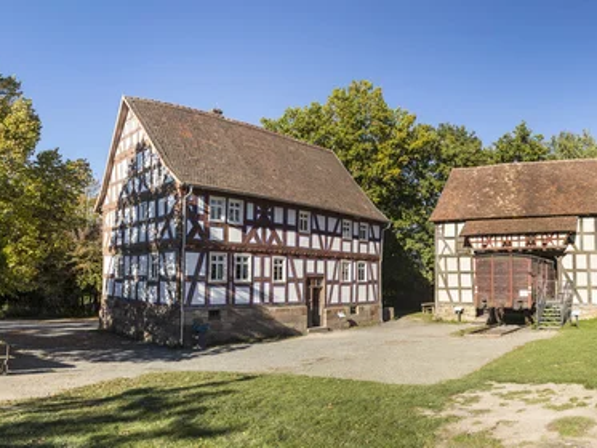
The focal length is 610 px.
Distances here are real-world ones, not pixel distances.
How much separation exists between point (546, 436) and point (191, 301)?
17.3 metres

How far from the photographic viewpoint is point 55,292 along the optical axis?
1592 inches

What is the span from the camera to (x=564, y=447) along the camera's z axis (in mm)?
8258

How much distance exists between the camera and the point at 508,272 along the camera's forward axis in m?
30.4

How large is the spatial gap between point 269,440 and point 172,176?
17.7 meters

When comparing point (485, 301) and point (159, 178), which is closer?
point (159, 178)

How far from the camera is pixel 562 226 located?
32.6 m

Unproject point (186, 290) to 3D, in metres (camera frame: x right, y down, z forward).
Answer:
(-4.45, 2.64, 24.10)

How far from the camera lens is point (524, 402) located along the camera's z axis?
36.1 ft

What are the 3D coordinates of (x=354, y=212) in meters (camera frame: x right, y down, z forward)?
(3.05, -0.66, 33.55)

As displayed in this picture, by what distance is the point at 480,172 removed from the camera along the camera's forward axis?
39000 mm

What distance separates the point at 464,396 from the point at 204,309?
14.4 m

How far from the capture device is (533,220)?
34241mm

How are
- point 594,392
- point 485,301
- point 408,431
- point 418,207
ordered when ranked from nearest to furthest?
1. point 408,431
2. point 594,392
3. point 485,301
4. point 418,207

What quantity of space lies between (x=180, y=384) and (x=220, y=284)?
432 inches

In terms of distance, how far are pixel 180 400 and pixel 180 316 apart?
39.2 feet

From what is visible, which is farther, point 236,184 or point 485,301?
point 485,301

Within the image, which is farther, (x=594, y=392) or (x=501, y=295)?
(x=501, y=295)

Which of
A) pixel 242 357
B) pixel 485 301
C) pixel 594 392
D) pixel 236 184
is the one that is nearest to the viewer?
pixel 594 392

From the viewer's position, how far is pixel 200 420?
1025 cm

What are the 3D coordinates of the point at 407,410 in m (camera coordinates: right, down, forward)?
(1.90, 3.26, 10.78)

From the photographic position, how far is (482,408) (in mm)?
10732

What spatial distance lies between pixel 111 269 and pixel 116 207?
10.6 feet
